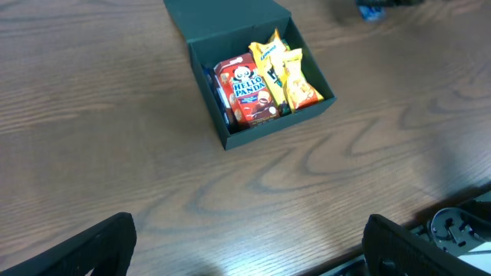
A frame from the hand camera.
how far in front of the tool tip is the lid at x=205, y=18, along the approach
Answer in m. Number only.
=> 0.431
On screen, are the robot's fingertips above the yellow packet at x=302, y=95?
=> no
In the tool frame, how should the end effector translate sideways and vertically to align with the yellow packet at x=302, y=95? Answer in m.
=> 0.096 right, 0.052 down
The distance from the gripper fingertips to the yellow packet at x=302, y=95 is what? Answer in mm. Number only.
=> 367
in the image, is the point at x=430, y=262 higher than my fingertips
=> no
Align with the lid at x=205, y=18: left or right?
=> left
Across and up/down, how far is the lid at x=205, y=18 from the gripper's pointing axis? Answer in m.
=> 0.077 left, 0.070 up
